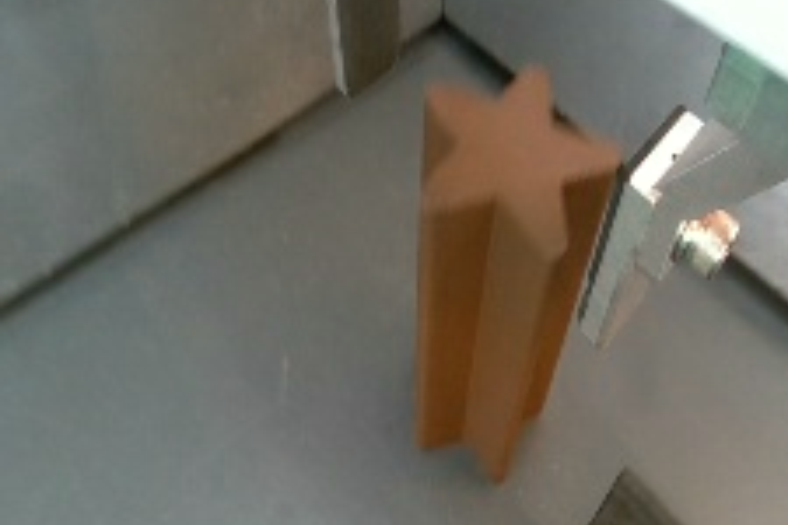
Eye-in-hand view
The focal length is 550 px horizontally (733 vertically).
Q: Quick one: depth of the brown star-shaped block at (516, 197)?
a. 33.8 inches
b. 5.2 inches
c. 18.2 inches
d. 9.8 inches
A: b.
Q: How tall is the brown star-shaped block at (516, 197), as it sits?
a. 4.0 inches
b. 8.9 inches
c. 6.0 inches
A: a.
